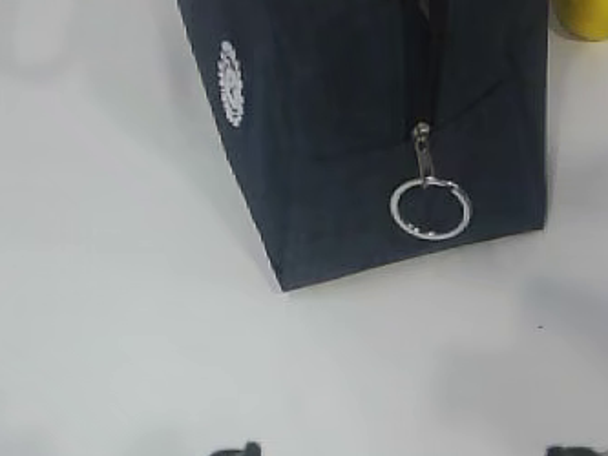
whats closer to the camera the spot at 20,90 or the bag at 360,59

the bag at 360,59

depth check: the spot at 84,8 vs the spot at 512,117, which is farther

the spot at 84,8

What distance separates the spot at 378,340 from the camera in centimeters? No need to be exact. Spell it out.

thirty-three centimetres

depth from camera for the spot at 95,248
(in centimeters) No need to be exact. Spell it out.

thirty-seven centimetres

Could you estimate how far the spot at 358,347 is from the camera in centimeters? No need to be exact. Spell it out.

thirty-three centimetres

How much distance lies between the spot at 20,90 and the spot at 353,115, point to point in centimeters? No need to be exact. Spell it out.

twenty centimetres

